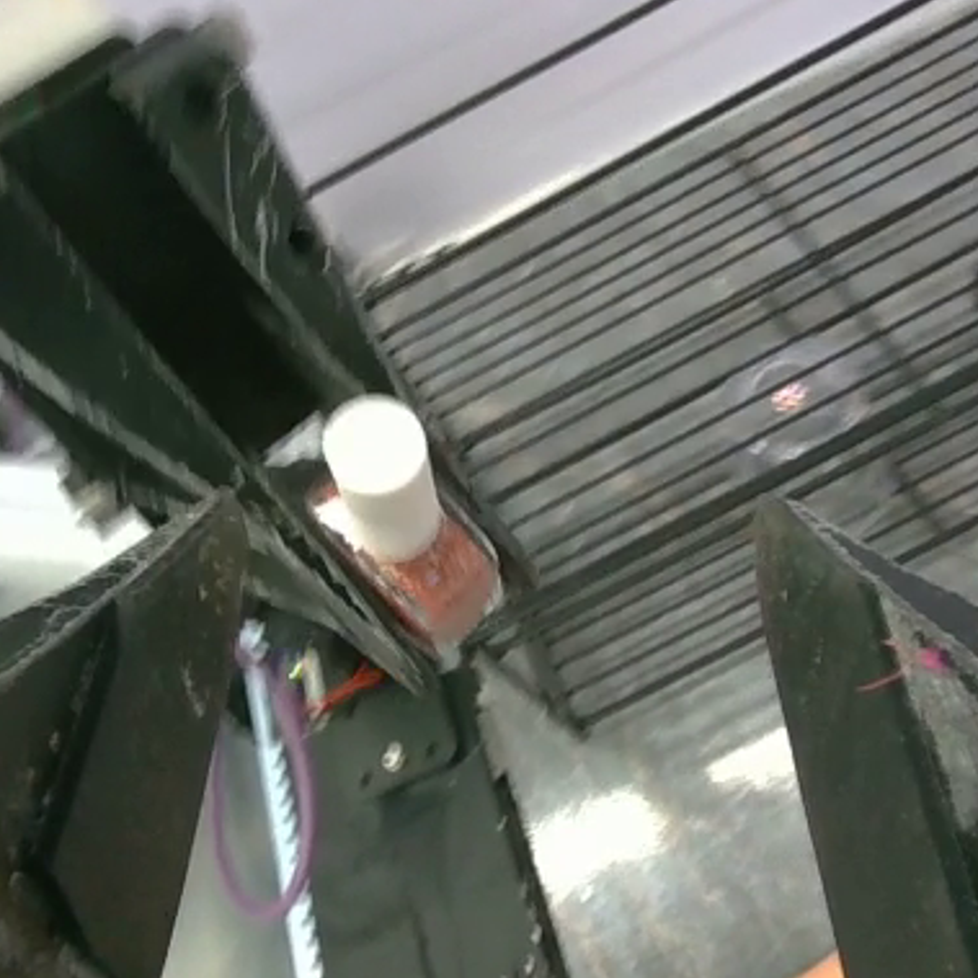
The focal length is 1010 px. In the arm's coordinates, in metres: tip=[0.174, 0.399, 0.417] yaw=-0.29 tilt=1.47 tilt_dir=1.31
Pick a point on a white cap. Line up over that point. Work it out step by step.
White cap: pixel (378, 458)
Spot straight below the gripper: (781, 893)
Gap right in the picture ≈ -0.018 m
Gap up in the picture ≈ 0.012 m
Picture right, in the arm's axes = (cos(yaw), sin(yaw)) = (cos(-0.29), sin(-0.29)) = (0.958, -0.286)
Picture up, in the arm's axes = (-sin(yaw), cos(yaw)) = (0.286, 0.958)
Move = gap right × picture right + gap up × picture up = -0.018 × (0.958, -0.286) + 0.012 × (0.286, 0.958) = (-0.014, 0.017) m
New position = tip + move = (0.174, 0.399) + (-0.014, 0.017) = (0.160, 0.416) m
Length of the move = √((-0.014)² + 0.017²) = 0.022 m
Already lined up (within 0.02 m)? 0.022 ≥ 0.02, so no
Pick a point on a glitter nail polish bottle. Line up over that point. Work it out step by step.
Glitter nail polish bottle: pixel (424, 558)
Spot straight below the gripper: (781, 893)
Gap right in the picture ≈ -0.024 m
Gap up in the picture ≈ 0.011 m
Picture right, in the arm's axes = (cos(yaw), sin(yaw)) = (cos(-0.29), sin(-0.29)) = (0.958, -0.286)
Picture up, in the arm's axes = (-sin(yaw), cos(yaw)) = (0.286, 0.958)
Move = gap right × picture right + gap up × picture up = -0.024 × (0.958, -0.286) + 0.011 × (0.286, 0.958) = (-0.020, 0.017) m
New position = tip + move = (0.174, 0.399) + (-0.020, 0.017) = (0.154, 0.416) m
Length of the move = √((-0.020)² + 0.017²) = 0.026 m
Already lined up (within 0.02 m)? 0.026 ≥ 0.02, so no
